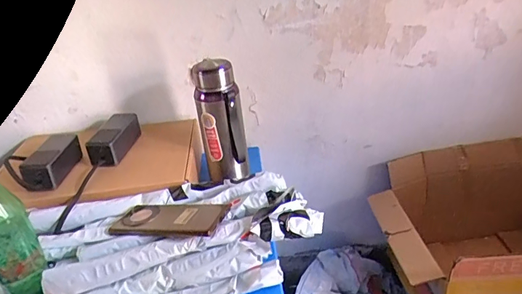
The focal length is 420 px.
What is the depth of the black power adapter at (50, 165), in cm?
74.5
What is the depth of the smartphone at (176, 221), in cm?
60.9
